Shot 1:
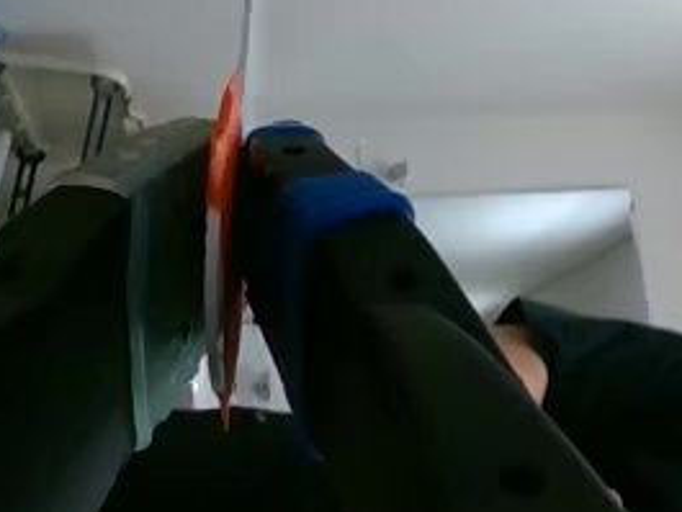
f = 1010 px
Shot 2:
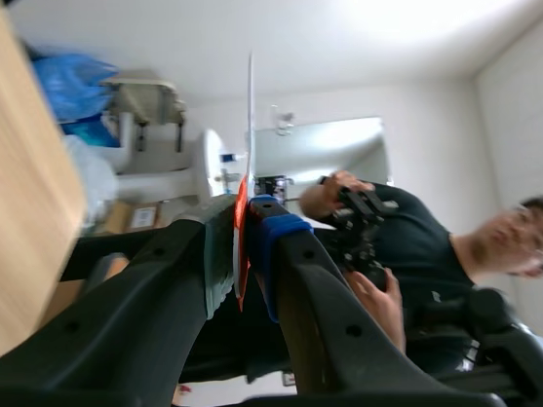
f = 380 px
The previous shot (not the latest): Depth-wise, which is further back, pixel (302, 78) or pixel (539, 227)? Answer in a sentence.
Of pixel (302, 78) and pixel (539, 227), the more remote from the camera is pixel (539, 227).
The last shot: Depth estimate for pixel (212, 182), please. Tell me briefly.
Measured from the camera, pixel (212, 182) is 2.15 metres away.
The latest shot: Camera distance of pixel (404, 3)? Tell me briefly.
The depth of pixel (404, 3) is 1.59 metres.
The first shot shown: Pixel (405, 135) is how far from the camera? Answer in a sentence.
From the look of it, pixel (405, 135) is 2.58 metres from the camera.
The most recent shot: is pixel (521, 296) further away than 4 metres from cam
No
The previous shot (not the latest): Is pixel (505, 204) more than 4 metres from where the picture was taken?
No
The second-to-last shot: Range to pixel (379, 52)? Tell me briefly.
Looking through the camera, pixel (379, 52) is about 2.20 metres away.
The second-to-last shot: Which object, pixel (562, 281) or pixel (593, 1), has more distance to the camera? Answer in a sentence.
Checking pixel (562, 281) against pixel (593, 1), the farther from the camera turns out to be pixel (562, 281).
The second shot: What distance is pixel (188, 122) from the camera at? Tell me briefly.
The z-distance from the camera to pixel (188, 122) is 2.48 metres.
